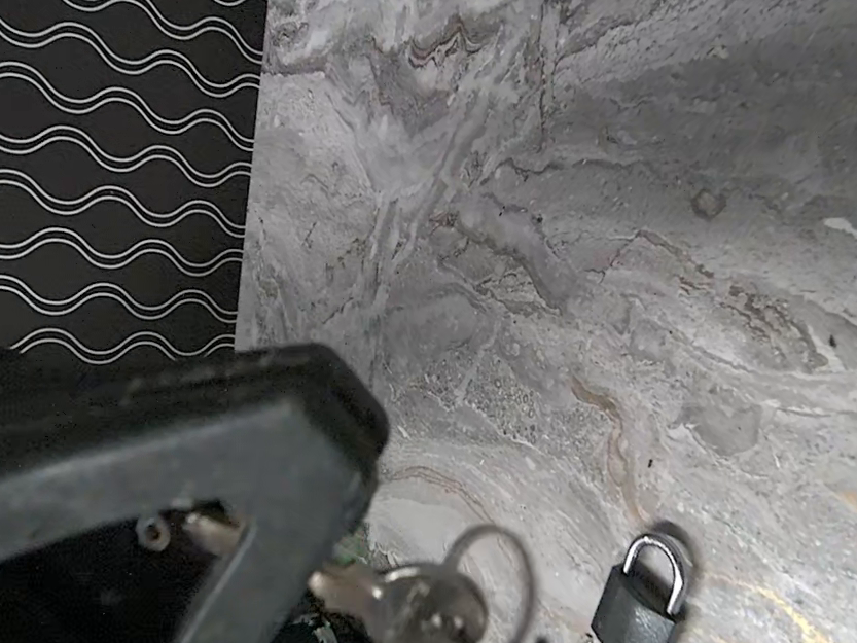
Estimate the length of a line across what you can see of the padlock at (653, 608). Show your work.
Real size ≈ 3.0 cm
Opposite edges: (604, 590), (682, 619)
Apparent size = √((682 - 604)² + (619 - 590)²) = 83 px
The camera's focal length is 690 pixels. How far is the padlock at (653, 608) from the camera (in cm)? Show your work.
Depth = focal length × real size / apparent size = 690 × 3.0 / 83 = 24.9 cm
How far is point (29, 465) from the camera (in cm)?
8.1
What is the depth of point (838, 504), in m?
0.22
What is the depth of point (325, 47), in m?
0.53
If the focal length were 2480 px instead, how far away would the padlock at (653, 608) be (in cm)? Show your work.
Depth = focal length × real size / apparent size = 2480 × 3.0 / 83 = 89.6 cm
